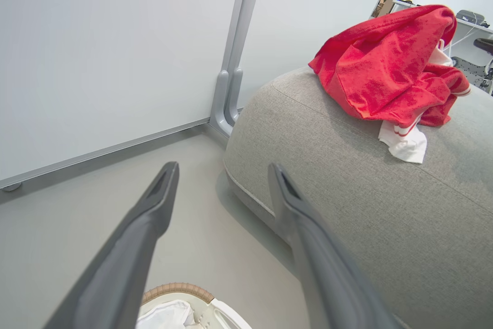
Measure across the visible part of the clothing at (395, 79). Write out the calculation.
Physical size ≈ 18.3 cm
Endpoints: (359, 118), (454, 16)
Apparent size = √((454 − 359)² + (118 − 16)²) = 139 px
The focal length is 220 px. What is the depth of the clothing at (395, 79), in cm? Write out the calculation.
Depth = focal length × physical size ÷ apparent size = 220 × 18.3 ÷ 139 = 29.0 cm
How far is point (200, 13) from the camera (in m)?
0.510
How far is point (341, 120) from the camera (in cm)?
34.1
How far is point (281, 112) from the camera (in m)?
0.387
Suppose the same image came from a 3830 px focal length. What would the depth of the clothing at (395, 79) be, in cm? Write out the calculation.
Depth = focal length × physical size ÷ apparent size = 3830 × 18.3 ÷ 139 = 504.2 cm
